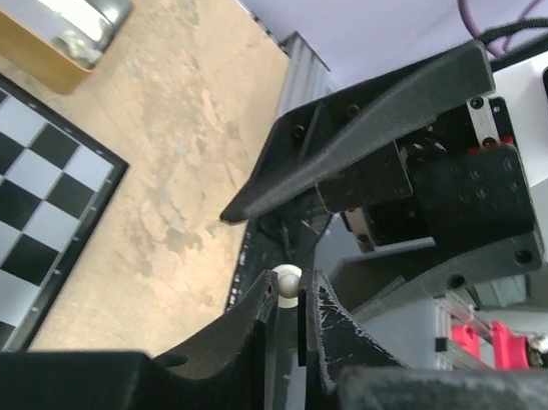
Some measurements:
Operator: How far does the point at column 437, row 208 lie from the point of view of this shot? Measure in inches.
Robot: 7.9 in from the camera.
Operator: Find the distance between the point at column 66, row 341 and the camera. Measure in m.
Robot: 0.366 m, roughly.
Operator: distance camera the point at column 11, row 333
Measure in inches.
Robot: That's 12.8 in.
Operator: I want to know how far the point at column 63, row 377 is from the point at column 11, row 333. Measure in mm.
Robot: Around 346 mm.
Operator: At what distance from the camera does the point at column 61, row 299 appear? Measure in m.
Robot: About 0.371 m.
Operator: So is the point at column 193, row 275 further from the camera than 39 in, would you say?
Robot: no
